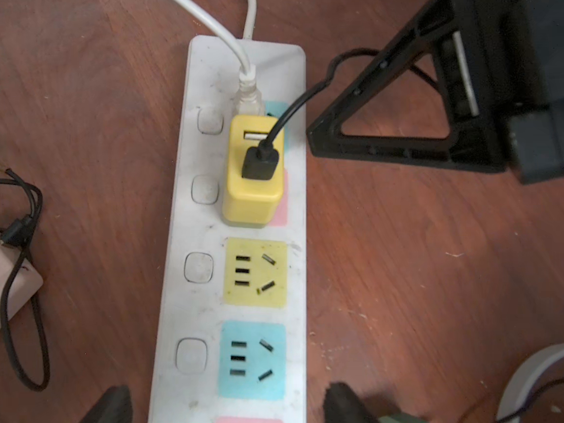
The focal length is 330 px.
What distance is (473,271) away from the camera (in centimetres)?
23.8

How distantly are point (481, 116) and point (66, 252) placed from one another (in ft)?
0.713

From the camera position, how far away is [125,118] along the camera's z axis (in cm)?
21.3

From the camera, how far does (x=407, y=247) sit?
233mm

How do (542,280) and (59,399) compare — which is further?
(542,280)

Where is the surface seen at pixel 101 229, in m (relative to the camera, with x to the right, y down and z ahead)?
(-0.115, 0.011, 0.194)

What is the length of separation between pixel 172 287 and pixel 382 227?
14.3 centimetres

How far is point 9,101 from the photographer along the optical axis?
19.9cm

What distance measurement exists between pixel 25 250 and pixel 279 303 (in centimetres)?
14.8

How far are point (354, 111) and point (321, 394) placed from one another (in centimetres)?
15.0

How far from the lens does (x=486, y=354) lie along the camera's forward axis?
0.746ft

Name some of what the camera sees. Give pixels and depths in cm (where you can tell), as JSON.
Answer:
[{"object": "white plug", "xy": [248, 91], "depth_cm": 17.1}, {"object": "power strip", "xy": [198, 309], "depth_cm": 16.7}, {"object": "yellow adapter", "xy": [253, 182], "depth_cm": 15.6}, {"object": "black cable", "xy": [290, 112]}]

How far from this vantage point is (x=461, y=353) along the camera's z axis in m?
0.224

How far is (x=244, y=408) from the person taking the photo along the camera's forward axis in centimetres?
16.1

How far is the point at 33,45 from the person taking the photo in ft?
0.690

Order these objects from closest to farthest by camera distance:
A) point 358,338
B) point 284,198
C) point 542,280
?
point 284,198, point 358,338, point 542,280

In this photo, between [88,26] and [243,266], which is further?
[88,26]

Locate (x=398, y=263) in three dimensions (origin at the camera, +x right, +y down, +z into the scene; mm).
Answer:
(74, 31, 229)
